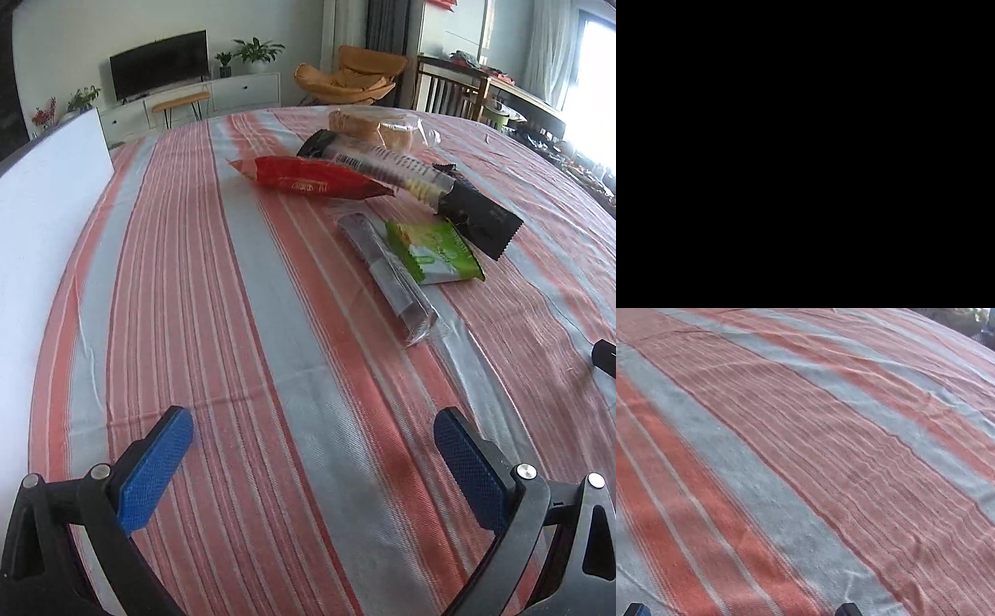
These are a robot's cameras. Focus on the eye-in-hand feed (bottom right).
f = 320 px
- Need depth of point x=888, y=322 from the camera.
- roughly 40.2 centimeters
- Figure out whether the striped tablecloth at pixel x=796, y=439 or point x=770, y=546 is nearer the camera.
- point x=770, y=546
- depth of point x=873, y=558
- roughly 13.8 centimeters
